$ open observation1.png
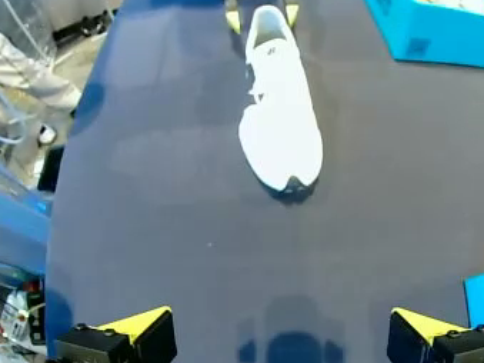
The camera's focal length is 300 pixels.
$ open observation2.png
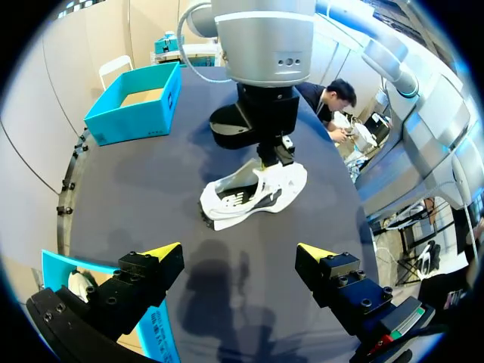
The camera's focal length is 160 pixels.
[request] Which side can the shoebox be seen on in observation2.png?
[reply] Left
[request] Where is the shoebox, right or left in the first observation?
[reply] Right
